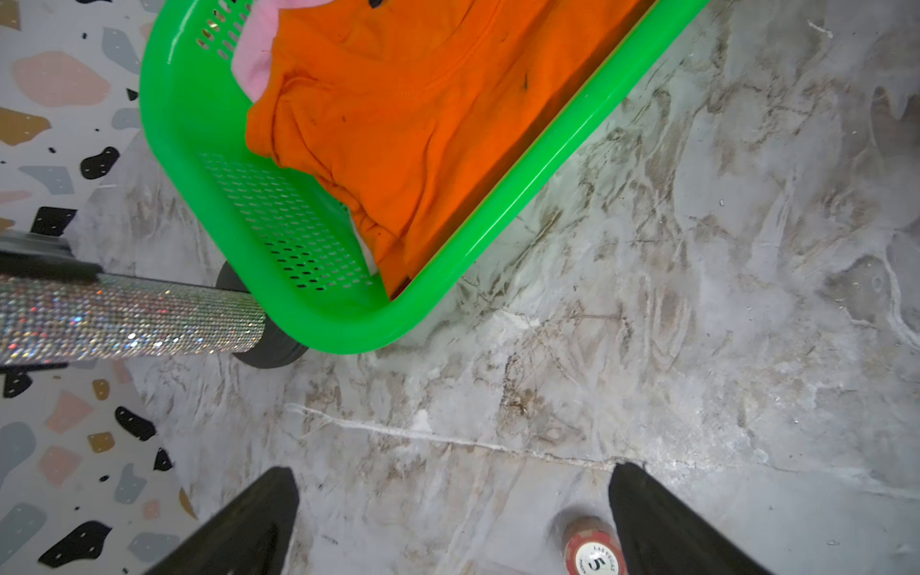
**Question:** Determine if the end effector, advanced 8.1 centimetres along its pointing direction, would still be short of the orange t-shirt at <413, 114>.
**Answer:** Yes.

**Question:** Shift the hand to face the orange t-shirt at <413, 114>: how much over and up or down?
**Answer:** Left 2.9 centimetres; up 9.2 centimetres.

**Question:** How far in front of the end effector tip, along its axis, is the glittery microphone at <123, 318>?
**Answer:** Approx. 6.6 centimetres.

**Question:** In this image, how far are the gripper's fingertips from the green basket at <318, 329>?
**Answer:** Approx. 11.6 centimetres.

**Question:** I want to point straight at the glittery microphone at <123, 318>. In my camera view, up or down?
**Answer:** Up.

**Question:** Checking alignment with the glittery microphone at <123, 318>: does the arm go left or right?
**Answer:** Left.

